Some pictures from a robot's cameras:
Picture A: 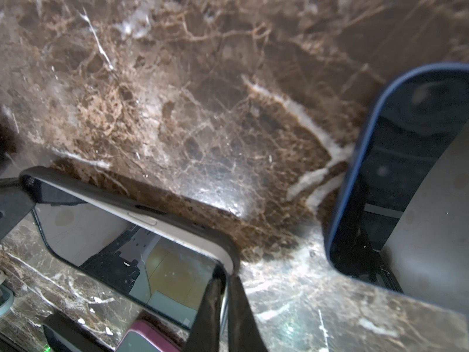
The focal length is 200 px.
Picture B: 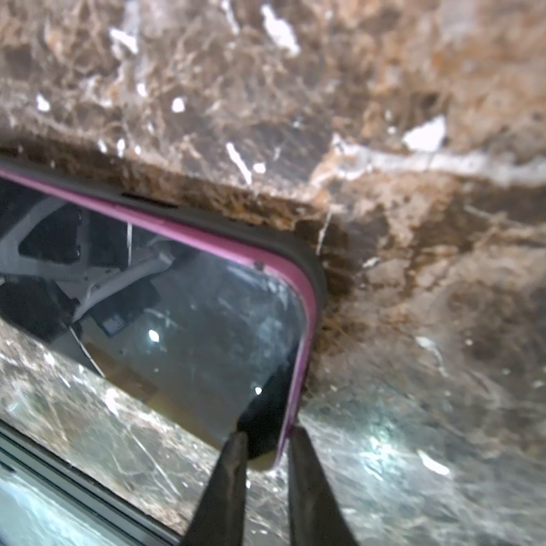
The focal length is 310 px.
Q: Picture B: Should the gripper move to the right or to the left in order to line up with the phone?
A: left
